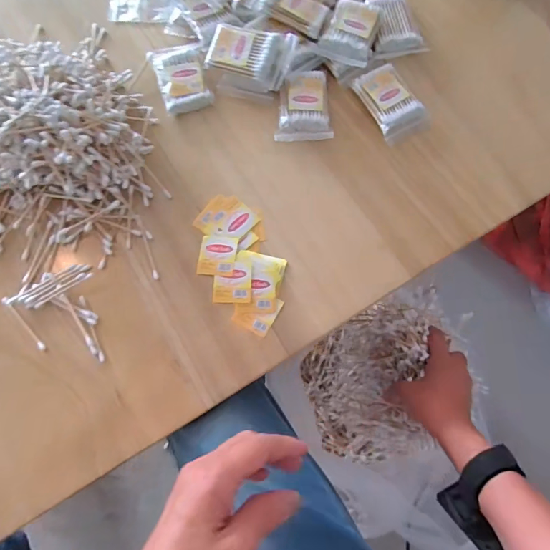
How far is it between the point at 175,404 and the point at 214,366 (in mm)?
51

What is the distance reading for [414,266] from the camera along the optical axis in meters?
0.434

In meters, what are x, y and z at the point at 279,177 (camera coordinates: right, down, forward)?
(0.005, -0.108, 0.458)

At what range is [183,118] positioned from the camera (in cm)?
48.5

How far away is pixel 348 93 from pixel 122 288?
339mm

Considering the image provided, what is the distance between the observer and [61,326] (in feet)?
1.355

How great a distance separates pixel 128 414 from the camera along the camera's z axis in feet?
1.271

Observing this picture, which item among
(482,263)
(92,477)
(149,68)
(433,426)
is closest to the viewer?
(92,477)

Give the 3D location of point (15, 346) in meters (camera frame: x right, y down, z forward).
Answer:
(-0.259, 0.071, 0.410)

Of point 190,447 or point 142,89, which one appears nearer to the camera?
point 190,447

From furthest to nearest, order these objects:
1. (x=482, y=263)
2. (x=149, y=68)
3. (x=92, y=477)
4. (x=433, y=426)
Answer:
(x=482, y=263) → (x=149, y=68) → (x=433, y=426) → (x=92, y=477)

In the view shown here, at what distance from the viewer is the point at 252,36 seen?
464 millimetres

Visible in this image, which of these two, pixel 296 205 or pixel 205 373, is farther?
pixel 296 205

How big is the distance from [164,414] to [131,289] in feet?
0.425

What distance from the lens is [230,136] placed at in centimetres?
47.9

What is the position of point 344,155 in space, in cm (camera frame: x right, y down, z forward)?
(7.9, -13.5, 46.4)

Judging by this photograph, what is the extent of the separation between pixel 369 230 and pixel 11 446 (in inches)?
16.19

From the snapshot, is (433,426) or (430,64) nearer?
(433,426)

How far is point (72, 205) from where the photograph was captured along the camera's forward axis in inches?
17.45

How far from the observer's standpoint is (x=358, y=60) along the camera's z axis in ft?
1.556

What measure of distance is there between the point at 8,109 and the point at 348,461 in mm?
678

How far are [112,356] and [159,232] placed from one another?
0.449 feet

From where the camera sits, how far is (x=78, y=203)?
439mm
